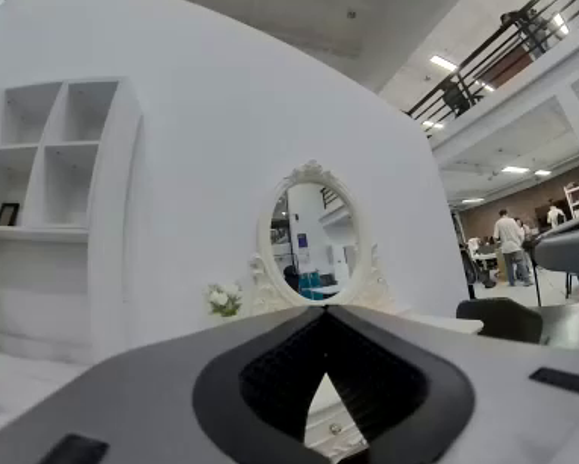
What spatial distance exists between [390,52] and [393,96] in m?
1.15

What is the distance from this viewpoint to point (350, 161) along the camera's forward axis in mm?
1234

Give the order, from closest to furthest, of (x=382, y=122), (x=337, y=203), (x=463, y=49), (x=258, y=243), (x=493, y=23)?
(x=258, y=243), (x=337, y=203), (x=382, y=122), (x=493, y=23), (x=463, y=49)

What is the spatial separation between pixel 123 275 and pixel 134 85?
3.185 feet

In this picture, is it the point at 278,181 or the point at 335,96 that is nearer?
the point at 278,181

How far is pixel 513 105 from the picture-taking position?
1770mm

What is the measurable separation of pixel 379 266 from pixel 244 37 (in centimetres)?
170.9

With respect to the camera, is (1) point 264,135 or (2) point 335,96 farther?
(2) point 335,96

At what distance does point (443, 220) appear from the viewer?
1.34 m

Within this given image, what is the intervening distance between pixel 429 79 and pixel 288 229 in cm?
634.8

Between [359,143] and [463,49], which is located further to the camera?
[463,49]

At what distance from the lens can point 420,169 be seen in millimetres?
1388

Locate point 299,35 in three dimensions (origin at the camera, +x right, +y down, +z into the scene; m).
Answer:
(0.078, -4.125, 3.755)

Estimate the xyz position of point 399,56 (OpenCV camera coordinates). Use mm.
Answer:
(2564, -4160, 4041)

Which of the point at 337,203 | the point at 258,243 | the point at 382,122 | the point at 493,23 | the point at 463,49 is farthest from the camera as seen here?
the point at 463,49

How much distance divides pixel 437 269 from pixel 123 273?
1.62 meters

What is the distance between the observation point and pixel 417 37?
11.329 ft

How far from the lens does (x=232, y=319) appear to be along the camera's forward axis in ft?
2.79

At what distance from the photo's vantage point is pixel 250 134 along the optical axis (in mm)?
1112

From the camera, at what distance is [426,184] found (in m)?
1.37

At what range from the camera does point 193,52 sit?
1109mm

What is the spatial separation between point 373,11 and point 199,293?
17.959ft

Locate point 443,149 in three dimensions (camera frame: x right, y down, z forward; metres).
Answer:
(2.792, -1.439, 3.385)
